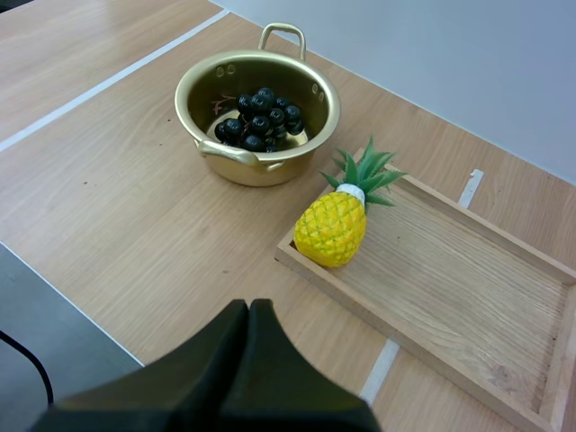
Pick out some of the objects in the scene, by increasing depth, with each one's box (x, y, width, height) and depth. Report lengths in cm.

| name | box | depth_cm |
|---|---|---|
| yellow toy pineapple | [294, 138, 111, 129] | 28.7 |
| wooden tray | [276, 176, 300, 256] | 32.6 |
| black grape bunch | [215, 87, 89, 66] | 35.7 |
| gold metal pot | [175, 23, 165, 163] | 38.4 |

